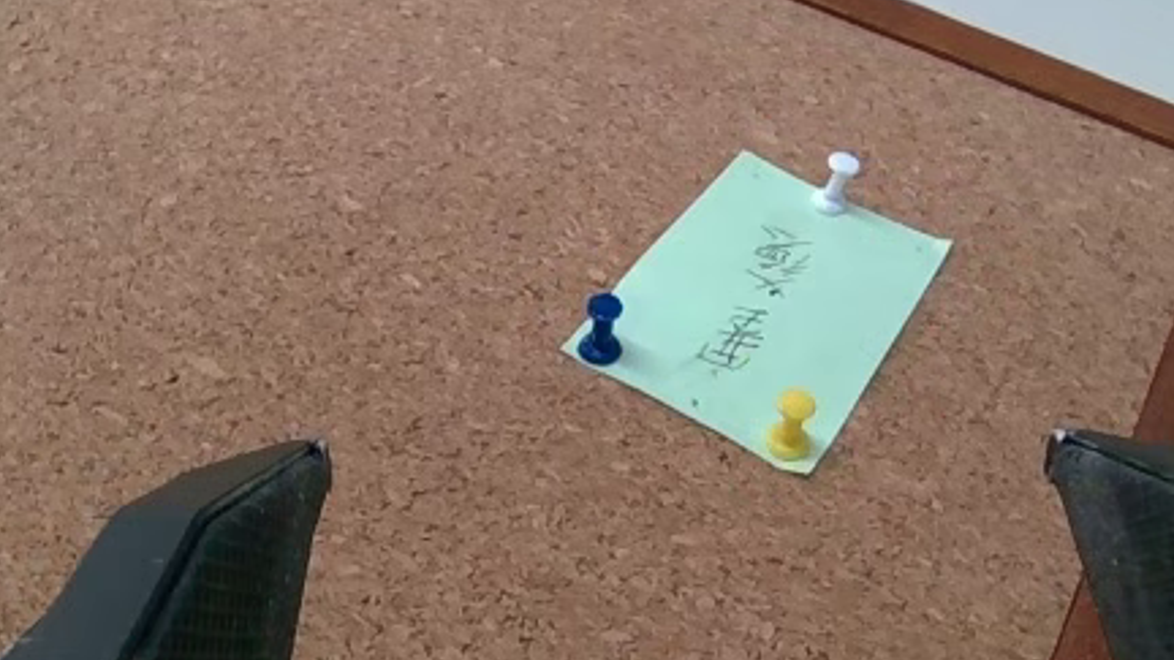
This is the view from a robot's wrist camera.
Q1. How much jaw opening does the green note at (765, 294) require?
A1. 5.0 cm

